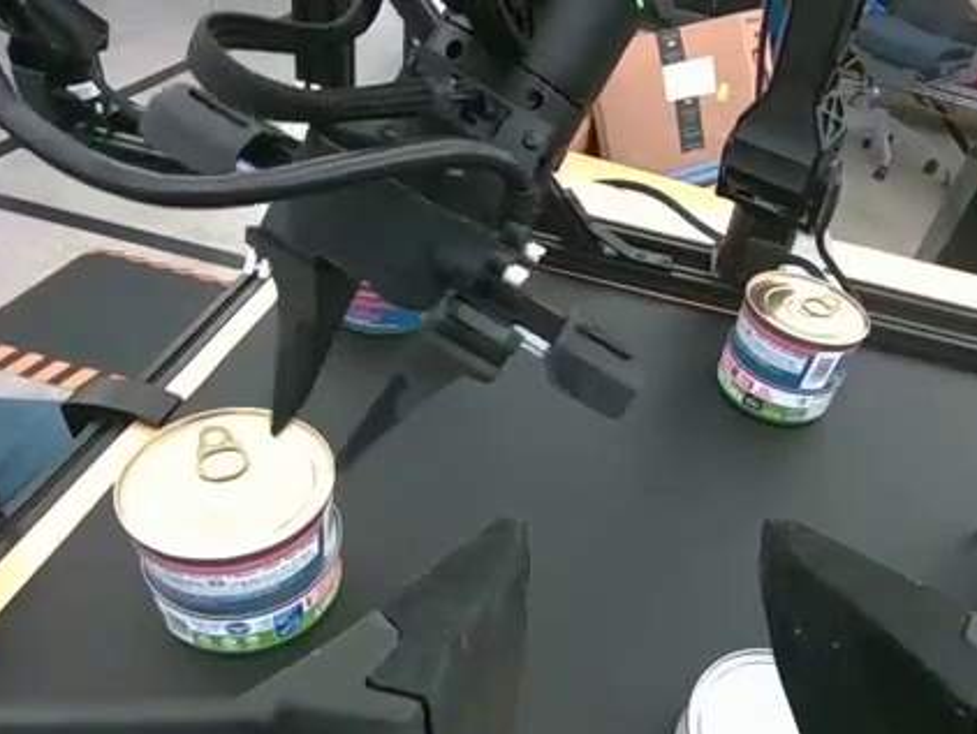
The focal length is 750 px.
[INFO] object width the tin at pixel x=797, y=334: 8 cm
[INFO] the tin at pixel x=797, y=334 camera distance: 48 cm
